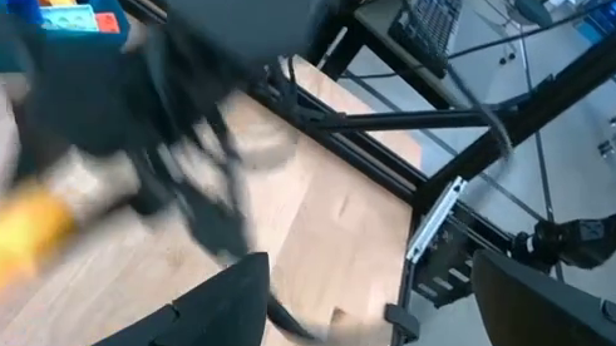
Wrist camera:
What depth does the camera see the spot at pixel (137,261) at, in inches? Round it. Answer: 17 in
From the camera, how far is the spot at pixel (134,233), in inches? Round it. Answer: 17 in
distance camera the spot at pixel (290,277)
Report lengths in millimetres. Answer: 498 mm
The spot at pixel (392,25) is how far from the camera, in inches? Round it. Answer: 34 in
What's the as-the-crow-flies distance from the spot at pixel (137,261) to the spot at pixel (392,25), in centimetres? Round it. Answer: 69 cm
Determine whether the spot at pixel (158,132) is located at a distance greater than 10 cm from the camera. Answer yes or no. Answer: Yes
